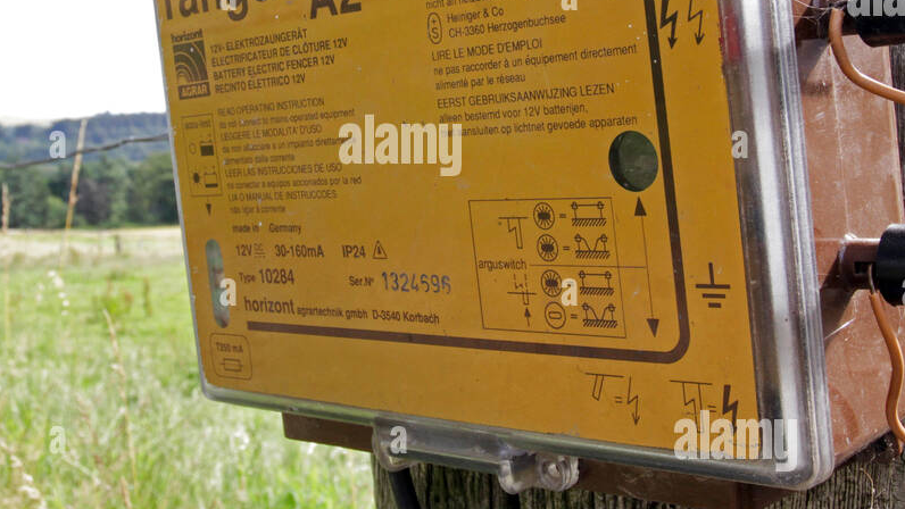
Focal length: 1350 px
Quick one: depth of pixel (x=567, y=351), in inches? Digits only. 14.4
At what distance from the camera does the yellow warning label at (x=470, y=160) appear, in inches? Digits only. 14.9
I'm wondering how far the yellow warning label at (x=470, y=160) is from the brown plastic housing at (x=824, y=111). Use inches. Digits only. 3.7
